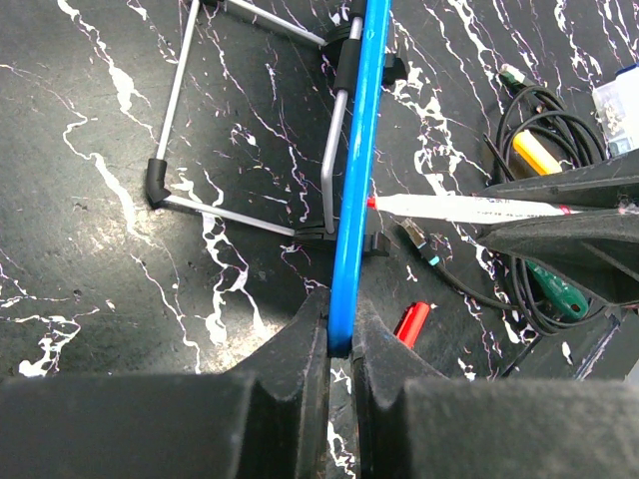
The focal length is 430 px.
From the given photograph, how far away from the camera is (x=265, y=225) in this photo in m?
0.299

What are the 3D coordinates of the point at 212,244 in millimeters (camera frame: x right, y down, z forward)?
(-70, 4, 287)

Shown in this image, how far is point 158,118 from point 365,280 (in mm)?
184

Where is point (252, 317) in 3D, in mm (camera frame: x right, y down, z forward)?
(-45, 53, 293)

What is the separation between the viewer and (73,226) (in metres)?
0.255

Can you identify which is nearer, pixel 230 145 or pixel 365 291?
pixel 230 145

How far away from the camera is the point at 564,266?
182 mm

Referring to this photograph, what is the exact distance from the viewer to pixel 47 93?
10.13 inches

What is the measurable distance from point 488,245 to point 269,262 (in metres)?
0.167

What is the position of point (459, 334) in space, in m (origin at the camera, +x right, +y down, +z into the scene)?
(0.122, 0.083, 0.367)

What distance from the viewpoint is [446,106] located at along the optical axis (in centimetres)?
38.9

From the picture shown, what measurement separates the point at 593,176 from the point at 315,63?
0.775ft

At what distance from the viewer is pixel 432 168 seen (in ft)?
1.227

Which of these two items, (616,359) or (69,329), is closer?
(69,329)

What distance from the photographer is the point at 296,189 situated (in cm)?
31.7

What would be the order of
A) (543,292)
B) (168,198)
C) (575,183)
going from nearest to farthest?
(575,183)
(168,198)
(543,292)

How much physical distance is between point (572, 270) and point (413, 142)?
21.1 centimetres

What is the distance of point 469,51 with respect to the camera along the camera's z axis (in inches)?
16.11

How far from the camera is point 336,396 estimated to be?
1.013 feet

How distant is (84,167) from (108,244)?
48 millimetres

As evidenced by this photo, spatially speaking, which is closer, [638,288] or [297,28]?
[638,288]

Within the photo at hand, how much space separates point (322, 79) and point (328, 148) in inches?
2.55

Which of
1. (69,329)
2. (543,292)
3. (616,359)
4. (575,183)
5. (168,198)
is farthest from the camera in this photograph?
(616,359)
